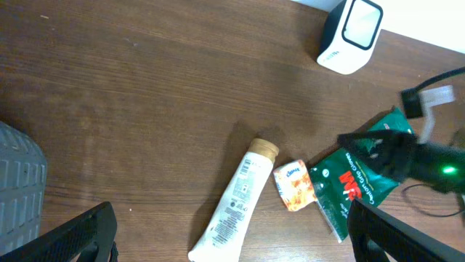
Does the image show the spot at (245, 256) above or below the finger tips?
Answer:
below
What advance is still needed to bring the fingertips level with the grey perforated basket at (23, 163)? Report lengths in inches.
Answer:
~4.6 inches
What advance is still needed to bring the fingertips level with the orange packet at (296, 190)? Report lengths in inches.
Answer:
~9.5 inches
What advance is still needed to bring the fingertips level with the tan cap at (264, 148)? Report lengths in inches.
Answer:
~9.8 inches
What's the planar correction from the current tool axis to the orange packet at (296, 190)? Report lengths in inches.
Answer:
4.2 inches to the right / 7.5 inches down
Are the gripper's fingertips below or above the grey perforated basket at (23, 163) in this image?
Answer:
below
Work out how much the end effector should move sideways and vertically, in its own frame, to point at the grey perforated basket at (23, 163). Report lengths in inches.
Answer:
7.9 inches to the left / 2.1 inches down
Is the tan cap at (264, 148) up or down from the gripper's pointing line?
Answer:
down
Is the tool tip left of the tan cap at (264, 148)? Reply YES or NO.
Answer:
YES
